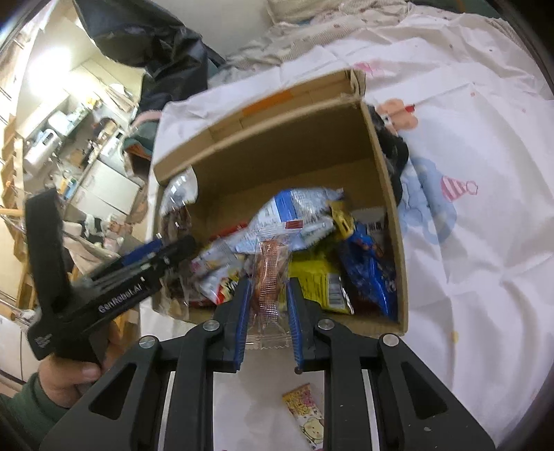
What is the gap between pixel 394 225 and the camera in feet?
0.41

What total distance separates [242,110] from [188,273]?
30.7cm

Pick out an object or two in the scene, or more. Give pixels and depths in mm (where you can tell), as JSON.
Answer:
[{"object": "reddish snack", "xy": [270, 267], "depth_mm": 123}, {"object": "small yellow-and-pink packet", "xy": [305, 413], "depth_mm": 162}, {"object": "sheet", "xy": [467, 260]}, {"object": "green sleeve", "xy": [32, 411]}]

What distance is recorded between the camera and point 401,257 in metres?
0.12

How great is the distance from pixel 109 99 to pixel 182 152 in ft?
10.25

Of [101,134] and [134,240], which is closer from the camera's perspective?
[134,240]

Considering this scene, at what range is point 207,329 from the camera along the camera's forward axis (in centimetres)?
7.6

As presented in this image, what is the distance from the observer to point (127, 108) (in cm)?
217.6

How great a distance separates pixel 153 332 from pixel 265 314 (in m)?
0.37

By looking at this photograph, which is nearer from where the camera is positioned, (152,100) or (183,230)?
(183,230)

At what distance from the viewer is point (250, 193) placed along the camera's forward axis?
31.2 cm

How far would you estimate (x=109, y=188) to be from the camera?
6.717ft

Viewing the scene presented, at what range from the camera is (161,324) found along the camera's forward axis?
0.34 m

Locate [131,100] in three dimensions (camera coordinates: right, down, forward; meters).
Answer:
(-2.015, -1.909, 2.200)

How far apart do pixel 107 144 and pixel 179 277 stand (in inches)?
117.41

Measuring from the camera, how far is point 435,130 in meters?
0.21

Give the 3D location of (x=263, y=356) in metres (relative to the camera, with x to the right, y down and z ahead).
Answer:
(-0.006, 0.152, 0.228)

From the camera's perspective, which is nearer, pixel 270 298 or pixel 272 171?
pixel 270 298
